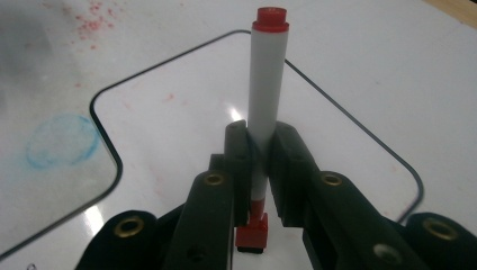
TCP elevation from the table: 54 mm
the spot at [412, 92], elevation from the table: 0 mm
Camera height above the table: 153 mm
